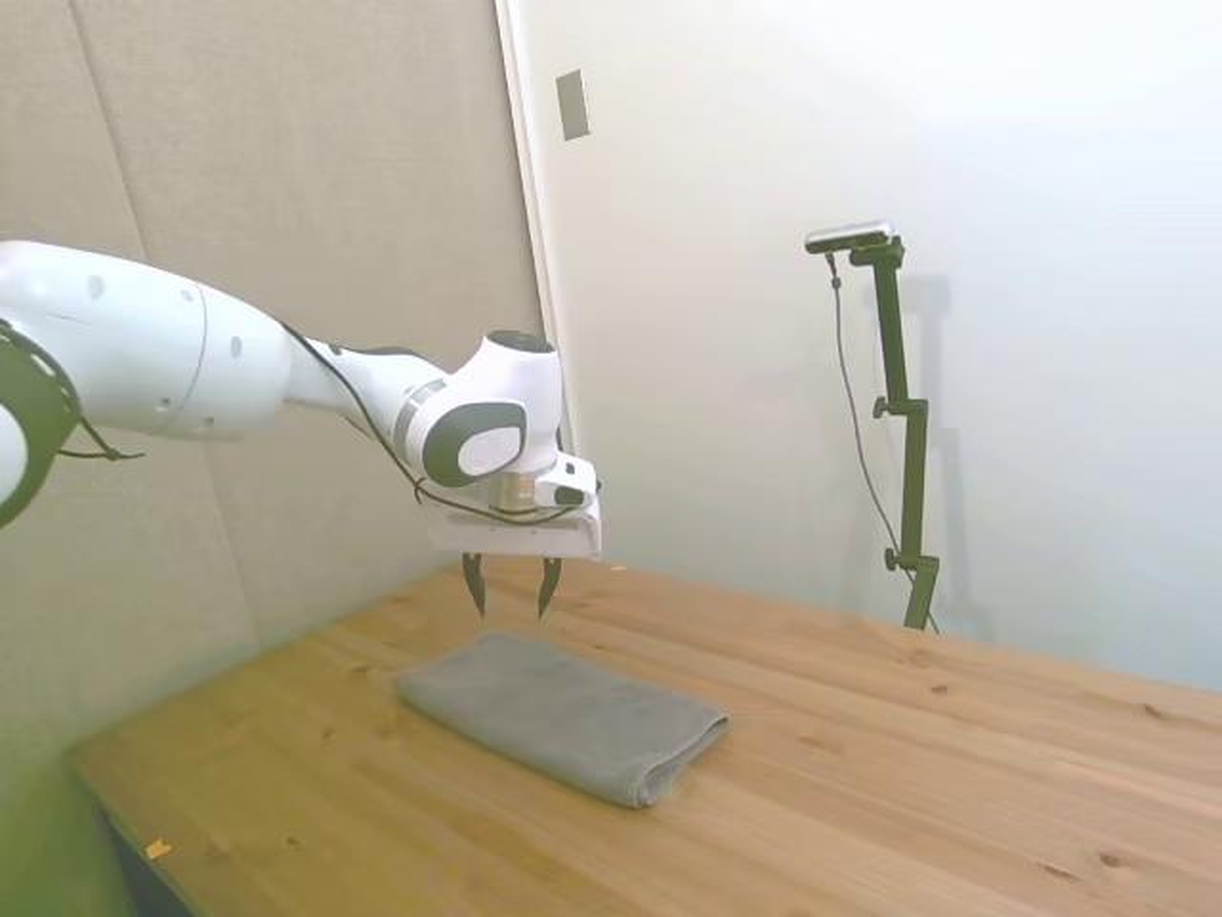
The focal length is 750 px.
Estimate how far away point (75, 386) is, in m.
0.43
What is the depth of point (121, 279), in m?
0.45
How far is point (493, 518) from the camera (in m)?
0.81
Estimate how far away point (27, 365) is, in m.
0.39
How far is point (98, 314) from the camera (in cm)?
43.1
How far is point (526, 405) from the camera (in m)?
0.71
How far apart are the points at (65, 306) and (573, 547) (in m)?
0.52
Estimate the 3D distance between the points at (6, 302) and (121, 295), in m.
0.06
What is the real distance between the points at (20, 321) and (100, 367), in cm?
4.3
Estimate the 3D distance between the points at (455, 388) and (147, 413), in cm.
25.5
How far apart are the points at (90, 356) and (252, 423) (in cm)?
11.2
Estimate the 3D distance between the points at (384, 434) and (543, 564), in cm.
24.9
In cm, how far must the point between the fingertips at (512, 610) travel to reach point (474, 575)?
7.2
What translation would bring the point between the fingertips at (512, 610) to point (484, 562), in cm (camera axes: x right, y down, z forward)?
-2.6, -6.4, -4.9
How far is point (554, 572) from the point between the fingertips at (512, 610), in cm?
8.5
